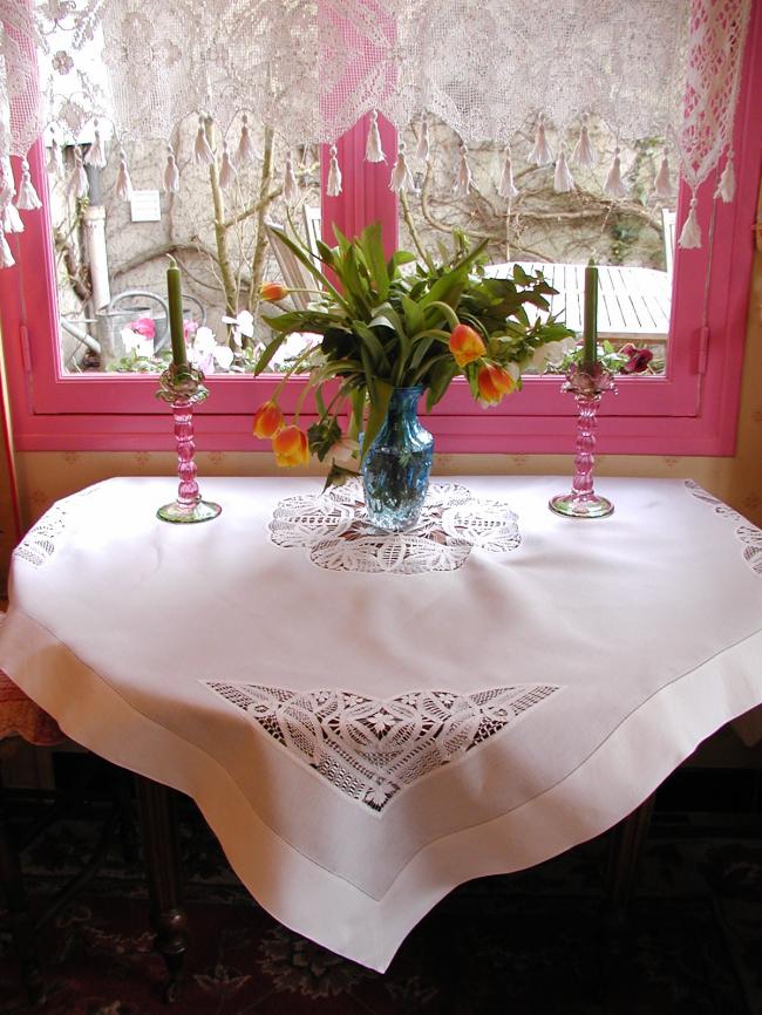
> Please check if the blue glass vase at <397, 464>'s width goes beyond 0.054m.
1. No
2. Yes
2. Yes
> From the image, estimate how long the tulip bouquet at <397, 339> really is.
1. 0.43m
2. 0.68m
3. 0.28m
1. 0.43m
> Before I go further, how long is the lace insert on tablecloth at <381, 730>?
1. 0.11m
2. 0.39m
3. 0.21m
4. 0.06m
2. 0.39m
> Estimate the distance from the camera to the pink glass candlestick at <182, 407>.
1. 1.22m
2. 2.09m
2. 2.09m
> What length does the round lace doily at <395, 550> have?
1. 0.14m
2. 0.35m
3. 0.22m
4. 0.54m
2. 0.35m
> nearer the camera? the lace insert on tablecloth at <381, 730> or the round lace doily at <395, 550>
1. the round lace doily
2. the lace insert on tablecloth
2. the lace insert on tablecloth
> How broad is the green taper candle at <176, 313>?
0.02m.
